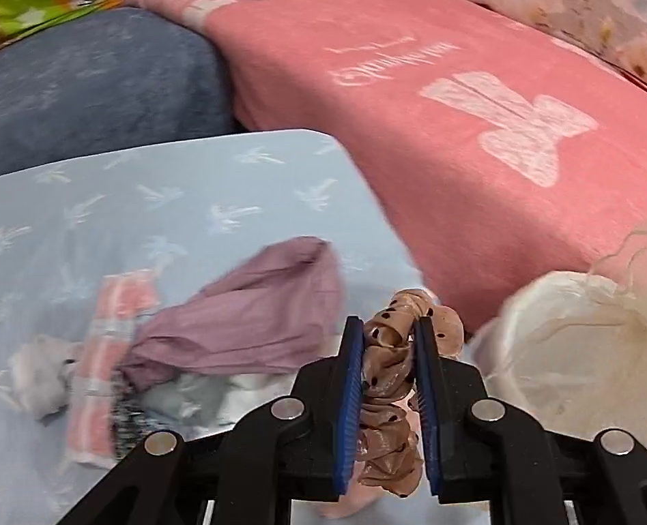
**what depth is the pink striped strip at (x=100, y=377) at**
approximately 25.9 centimeters

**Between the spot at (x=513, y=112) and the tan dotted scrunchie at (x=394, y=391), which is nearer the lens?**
the tan dotted scrunchie at (x=394, y=391)

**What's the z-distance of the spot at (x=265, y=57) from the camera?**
approximately 58.4 centimeters

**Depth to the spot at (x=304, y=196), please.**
approximately 42.9 centimeters

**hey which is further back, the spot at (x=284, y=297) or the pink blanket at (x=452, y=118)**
the pink blanket at (x=452, y=118)

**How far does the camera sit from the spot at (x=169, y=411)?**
approximately 25.9 centimeters

